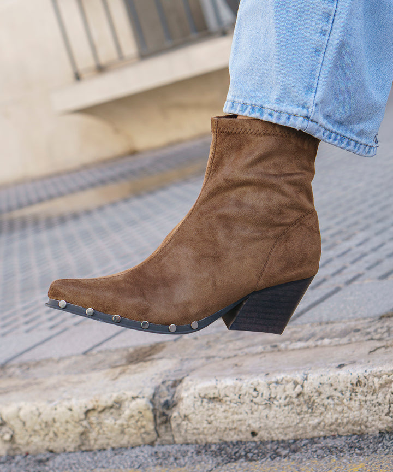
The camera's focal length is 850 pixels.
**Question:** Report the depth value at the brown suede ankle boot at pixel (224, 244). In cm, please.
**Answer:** About 84.5cm.

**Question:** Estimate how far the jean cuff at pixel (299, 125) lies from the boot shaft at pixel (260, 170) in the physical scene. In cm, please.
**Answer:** 6.5cm

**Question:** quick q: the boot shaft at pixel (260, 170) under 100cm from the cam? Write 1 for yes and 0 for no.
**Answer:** 1

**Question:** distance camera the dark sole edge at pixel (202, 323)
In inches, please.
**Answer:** Maybe 33.1in.

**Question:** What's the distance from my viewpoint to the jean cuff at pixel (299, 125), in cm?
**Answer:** It's roughly 79.2cm from the lens.

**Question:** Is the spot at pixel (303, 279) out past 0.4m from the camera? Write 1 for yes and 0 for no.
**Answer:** 1

